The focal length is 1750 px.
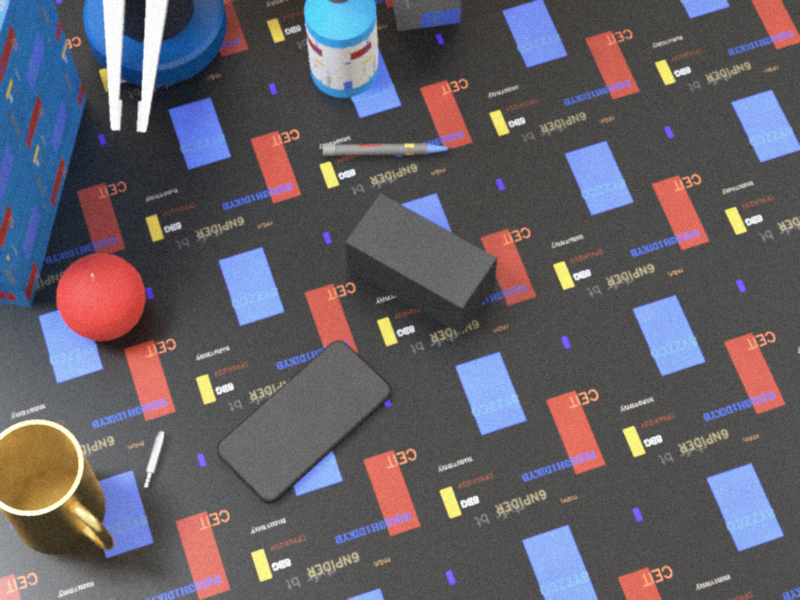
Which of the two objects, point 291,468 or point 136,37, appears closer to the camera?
point 291,468

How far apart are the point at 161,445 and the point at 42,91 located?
333 millimetres

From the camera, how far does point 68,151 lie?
166.9cm

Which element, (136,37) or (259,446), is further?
(136,37)

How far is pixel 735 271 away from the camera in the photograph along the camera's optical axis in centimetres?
162.1

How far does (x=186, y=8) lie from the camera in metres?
1.68

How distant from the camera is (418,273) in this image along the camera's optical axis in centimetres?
156.0

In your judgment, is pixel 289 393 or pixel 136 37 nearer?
pixel 289 393

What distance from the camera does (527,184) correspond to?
166.1cm

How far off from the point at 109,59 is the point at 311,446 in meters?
0.41

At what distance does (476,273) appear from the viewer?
5.115 ft

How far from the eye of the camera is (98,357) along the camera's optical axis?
1.59 m

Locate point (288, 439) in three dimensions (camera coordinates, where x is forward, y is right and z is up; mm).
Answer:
(1549, -99, -123)

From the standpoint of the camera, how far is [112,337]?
156.8 cm

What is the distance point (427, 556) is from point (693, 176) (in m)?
0.45

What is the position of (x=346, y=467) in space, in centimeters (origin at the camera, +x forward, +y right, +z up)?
(154.6, -4.7, -14.8)

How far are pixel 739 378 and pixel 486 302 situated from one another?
239mm
